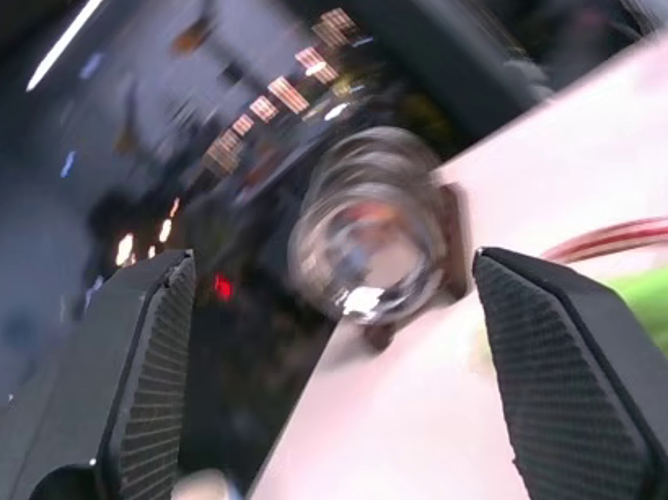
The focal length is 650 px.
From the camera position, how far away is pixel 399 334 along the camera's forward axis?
25.27 inches

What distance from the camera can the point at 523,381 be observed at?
0.303 feet

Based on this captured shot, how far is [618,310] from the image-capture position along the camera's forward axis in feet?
0.261

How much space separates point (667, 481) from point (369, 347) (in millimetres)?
618

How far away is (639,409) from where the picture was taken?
66mm

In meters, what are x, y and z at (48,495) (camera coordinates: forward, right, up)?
(0.057, -0.026, -0.023)

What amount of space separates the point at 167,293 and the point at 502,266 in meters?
0.050

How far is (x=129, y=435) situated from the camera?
6.5cm

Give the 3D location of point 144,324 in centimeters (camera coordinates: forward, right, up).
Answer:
(7.5, -2.3, -0.9)

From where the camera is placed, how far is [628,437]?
0.216 feet

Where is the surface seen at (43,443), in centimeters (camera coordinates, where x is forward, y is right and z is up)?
(6.0, -2.8, -1.9)

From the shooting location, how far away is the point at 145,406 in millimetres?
70

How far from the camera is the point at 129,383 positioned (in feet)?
0.224

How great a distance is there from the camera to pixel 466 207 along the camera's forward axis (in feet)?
2.384
